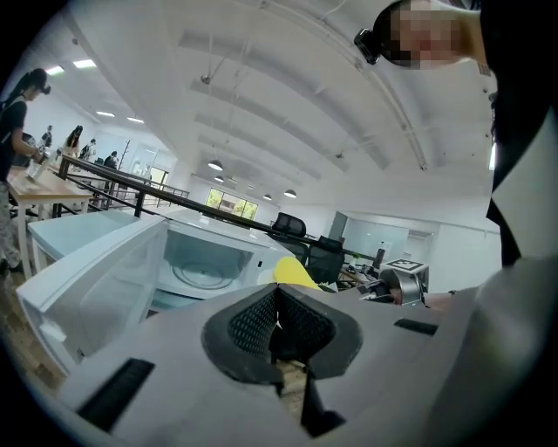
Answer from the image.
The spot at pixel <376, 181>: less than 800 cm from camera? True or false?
True

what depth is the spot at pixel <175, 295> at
33 cm

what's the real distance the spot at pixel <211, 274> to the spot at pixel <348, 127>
360 cm

